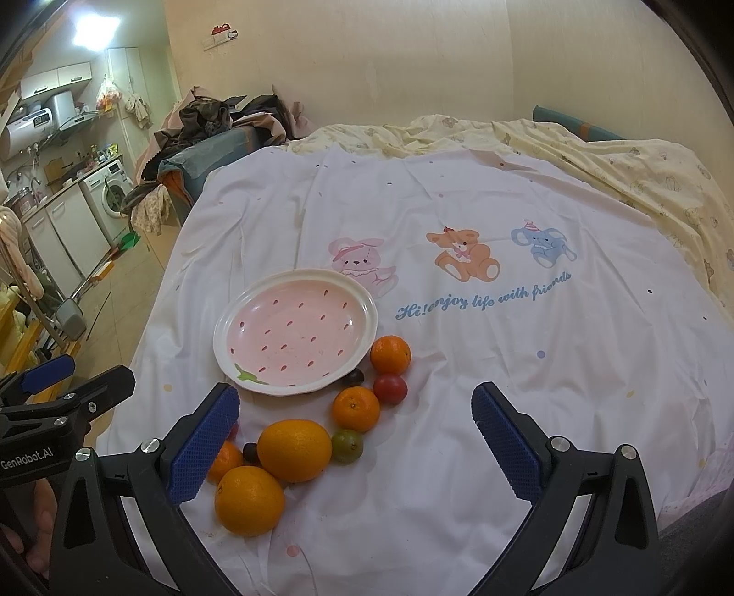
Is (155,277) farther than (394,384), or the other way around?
(155,277)

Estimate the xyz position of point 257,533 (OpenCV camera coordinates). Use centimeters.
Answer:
(-7.7, 17.8, 15.6)

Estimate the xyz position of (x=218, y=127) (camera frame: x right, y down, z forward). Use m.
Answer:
(-0.448, -0.580, 0.708)

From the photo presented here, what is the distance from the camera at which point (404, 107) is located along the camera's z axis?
134.2 centimetres

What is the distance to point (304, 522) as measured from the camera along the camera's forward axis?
176 millimetres

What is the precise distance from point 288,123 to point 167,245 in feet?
2.698

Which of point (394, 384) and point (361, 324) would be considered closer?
point (394, 384)

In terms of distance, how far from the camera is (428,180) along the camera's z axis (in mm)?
619

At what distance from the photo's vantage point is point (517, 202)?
514 mm

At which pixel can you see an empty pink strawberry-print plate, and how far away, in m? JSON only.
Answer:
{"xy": [220, 330], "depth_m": 0.322}

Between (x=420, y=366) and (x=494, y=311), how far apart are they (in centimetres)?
12.6

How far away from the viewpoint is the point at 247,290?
14.75 inches

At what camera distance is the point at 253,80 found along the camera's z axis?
45.07 inches

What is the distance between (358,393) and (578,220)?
559mm

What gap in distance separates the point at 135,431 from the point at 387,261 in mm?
407

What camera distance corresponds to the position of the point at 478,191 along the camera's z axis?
1.813 feet

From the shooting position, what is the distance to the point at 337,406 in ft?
0.811

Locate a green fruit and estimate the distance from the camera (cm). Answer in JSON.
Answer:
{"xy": [347, 446], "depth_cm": 21.8}

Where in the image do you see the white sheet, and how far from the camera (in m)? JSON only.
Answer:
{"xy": [505, 349], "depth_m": 0.286}

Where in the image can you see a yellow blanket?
(642,156)

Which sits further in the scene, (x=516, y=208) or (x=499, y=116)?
(x=499, y=116)
